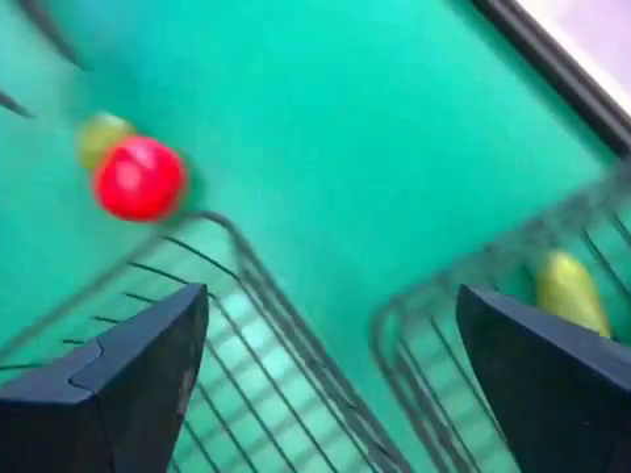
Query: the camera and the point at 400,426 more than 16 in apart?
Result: No
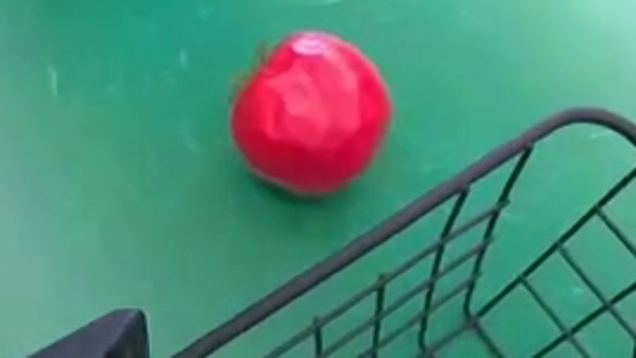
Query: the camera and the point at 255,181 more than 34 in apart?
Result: No
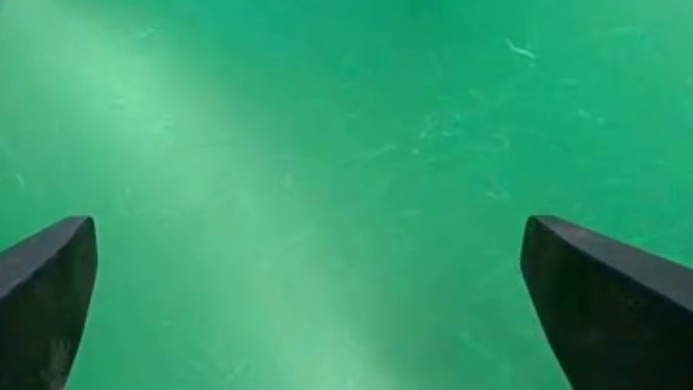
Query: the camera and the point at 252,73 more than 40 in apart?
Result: No
